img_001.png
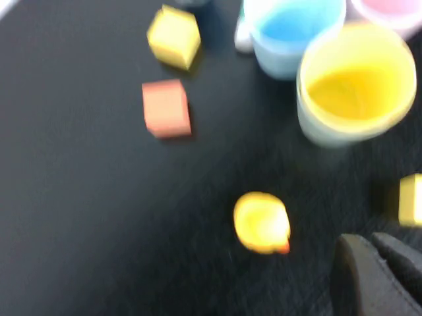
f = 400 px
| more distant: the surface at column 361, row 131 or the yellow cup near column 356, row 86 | yellow cup near column 356, row 86 |
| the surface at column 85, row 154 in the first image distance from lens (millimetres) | 413 |
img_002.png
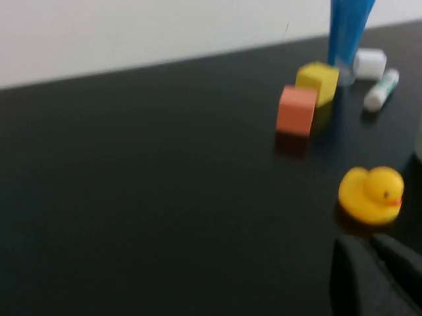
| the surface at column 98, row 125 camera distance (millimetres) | 443 |
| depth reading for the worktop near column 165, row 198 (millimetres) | 342 |
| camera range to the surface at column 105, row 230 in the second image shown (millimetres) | 311 |
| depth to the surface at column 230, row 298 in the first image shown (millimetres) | 356 |
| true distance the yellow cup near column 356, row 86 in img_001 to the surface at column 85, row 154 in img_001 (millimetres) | 270 |
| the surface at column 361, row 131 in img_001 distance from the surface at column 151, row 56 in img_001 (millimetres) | 244 |
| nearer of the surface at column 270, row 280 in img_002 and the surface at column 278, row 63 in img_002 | surface at column 270, row 280 in img_002 |
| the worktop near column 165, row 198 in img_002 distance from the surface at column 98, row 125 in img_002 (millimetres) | 151 |
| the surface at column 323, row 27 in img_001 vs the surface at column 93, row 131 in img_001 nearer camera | surface at column 323, row 27 in img_001 |
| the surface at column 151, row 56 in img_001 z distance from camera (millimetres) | 436 |
